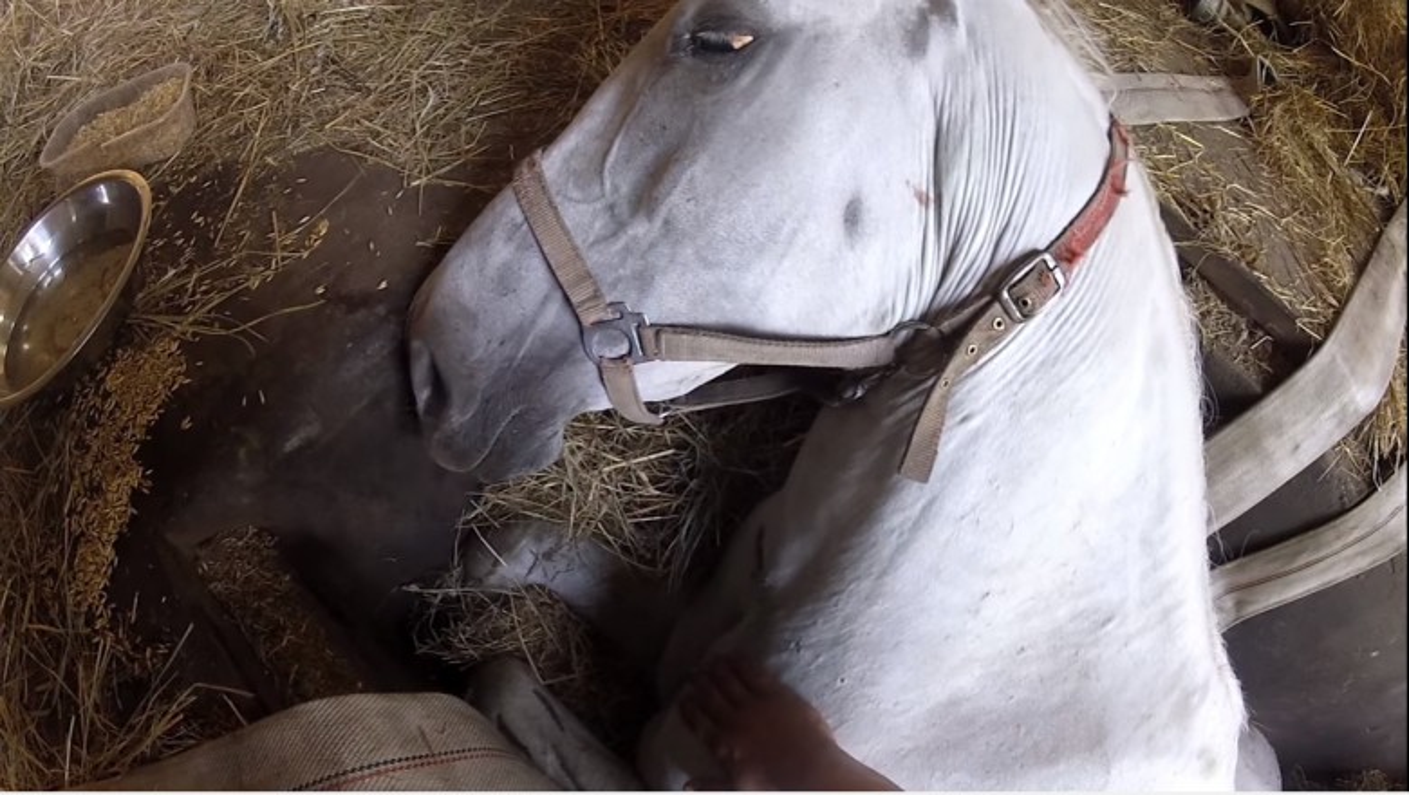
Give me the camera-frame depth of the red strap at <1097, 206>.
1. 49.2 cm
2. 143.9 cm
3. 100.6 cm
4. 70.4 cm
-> 2
